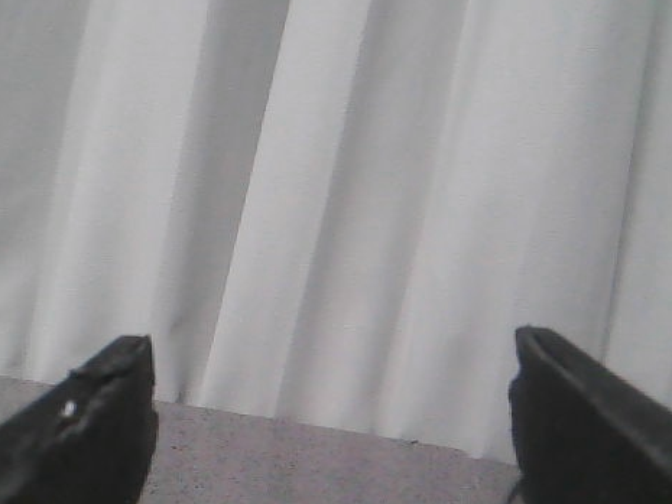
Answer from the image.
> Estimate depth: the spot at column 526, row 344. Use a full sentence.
The range from the camera to the spot at column 526, row 344 is 10.9 centimeters.
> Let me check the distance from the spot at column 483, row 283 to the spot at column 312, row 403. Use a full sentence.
Measured in 3D, the distance from the spot at column 483, row 283 to the spot at column 312, row 403 is 20.7 centimeters.
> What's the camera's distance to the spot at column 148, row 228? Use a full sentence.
From where the picture was taken, the spot at column 148, row 228 is about 67.4 centimeters away.
